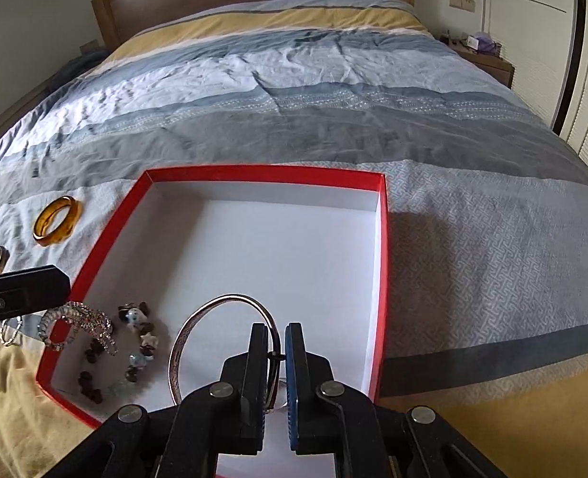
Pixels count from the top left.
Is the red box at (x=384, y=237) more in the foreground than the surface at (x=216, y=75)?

Yep.

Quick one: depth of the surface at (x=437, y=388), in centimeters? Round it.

About 14 cm.

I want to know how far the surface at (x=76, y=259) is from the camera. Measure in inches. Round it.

About 9 in.

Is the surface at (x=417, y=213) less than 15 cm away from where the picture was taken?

Nope.

